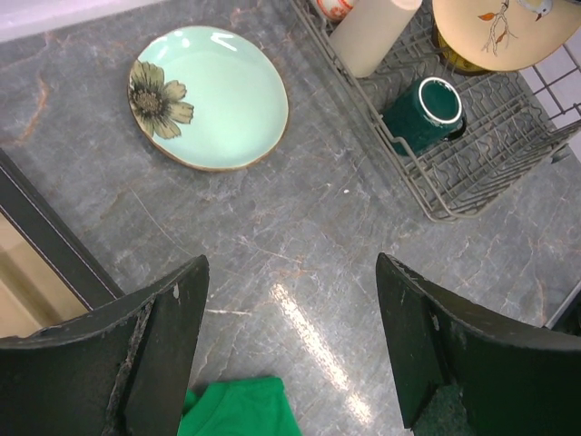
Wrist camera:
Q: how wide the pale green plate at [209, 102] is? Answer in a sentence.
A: The physical width of the pale green plate at [209, 102] comes out to 19.6 cm.
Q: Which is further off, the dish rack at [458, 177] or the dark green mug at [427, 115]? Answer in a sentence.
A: Of the dish rack at [458, 177] and the dark green mug at [427, 115], the one sitting further away is the dish rack.
